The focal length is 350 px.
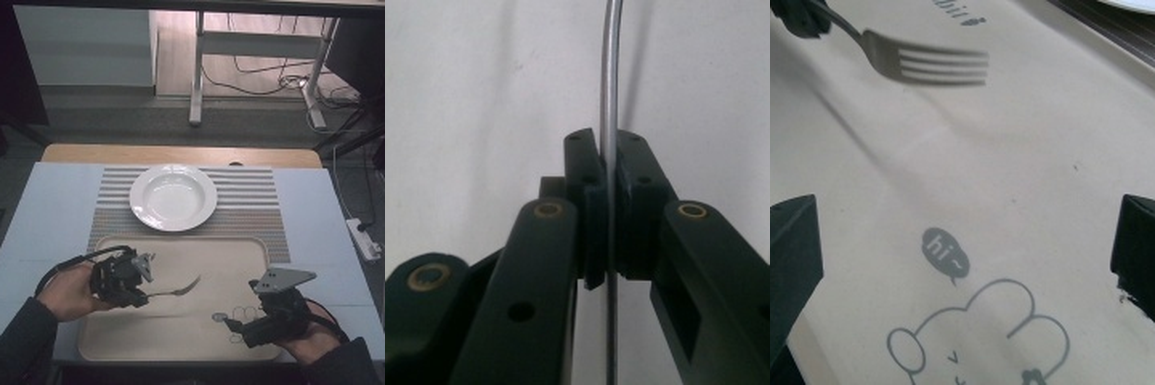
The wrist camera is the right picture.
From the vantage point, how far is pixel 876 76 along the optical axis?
0.814ft

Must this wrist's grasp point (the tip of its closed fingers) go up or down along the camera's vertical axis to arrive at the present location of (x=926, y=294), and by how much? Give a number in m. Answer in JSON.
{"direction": "down", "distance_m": 0.045}

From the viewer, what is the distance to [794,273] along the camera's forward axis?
79mm

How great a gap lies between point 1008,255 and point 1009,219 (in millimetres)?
21

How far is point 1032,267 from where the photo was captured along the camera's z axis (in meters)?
0.18

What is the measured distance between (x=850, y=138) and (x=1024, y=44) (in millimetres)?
148

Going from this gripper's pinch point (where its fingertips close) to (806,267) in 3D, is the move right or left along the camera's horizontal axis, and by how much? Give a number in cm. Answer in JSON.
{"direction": "left", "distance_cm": 3.9}

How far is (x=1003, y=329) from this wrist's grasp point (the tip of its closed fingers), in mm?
83

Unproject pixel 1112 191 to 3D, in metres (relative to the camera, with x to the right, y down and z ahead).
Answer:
(0.085, 0.000, 0.205)

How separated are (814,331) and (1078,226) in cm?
14.7

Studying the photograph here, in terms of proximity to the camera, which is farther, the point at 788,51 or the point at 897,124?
the point at 788,51

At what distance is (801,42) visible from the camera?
0.27 metres

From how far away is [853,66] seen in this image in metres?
0.25

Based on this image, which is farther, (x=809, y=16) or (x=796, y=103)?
(x=796, y=103)

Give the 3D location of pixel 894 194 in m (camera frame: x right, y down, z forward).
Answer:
(-0.040, 0.001, 0.201)

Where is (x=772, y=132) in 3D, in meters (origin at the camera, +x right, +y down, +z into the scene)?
(-0.127, -0.040, 0.222)

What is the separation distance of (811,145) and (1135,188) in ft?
0.65

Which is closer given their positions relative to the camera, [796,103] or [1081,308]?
[1081,308]

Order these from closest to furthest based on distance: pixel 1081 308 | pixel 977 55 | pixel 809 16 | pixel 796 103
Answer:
1. pixel 1081 308
2. pixel 809 16
3. pixel 796 103
4. pixel 977 55

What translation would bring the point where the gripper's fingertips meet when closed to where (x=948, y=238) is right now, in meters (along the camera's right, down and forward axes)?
(-0.007, 0.018, 0.077)

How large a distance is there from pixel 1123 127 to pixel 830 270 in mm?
195

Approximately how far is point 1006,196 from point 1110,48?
0.446ft

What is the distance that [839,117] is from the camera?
229mm

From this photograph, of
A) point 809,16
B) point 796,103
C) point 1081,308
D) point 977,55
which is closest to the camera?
point 1081,308

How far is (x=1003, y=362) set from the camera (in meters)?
0.16

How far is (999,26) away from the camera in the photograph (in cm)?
27.5

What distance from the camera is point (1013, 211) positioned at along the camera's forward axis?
198 mm
